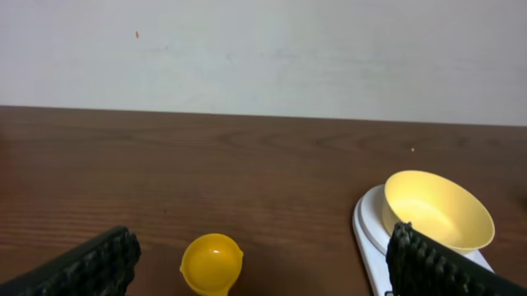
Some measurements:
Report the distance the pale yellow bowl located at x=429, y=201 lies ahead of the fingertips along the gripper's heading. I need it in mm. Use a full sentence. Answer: Looking down the gripper's axis, the fingertips are behind the pale yellow bowl located at x=429, y=201 by 223 mm.
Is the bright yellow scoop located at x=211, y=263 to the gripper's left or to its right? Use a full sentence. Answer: The bright yellow scoop located at x=211, y=263 lies to the gripper's left.
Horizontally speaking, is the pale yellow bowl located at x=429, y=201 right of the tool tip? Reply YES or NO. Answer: YES
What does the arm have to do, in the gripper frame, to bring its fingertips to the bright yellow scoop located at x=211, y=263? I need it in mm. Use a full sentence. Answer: The hand-frame displacement from the fingertips to the bright yellow scoop located at x=211, y=263 is 64 mm to the left, 188 mm down and 151 mm forward.
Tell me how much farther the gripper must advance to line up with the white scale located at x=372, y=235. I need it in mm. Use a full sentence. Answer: Only counting the approach direction, the white scale located at x=372, y=235 is forward of the fingertip plane by 179 mm.
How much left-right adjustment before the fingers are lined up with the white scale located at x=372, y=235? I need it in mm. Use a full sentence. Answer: The lateral move that lines the hand up with the white scale located at x=372, y=235 is 133 mm to the right.
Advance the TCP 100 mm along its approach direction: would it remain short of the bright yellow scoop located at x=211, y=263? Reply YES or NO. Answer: YES
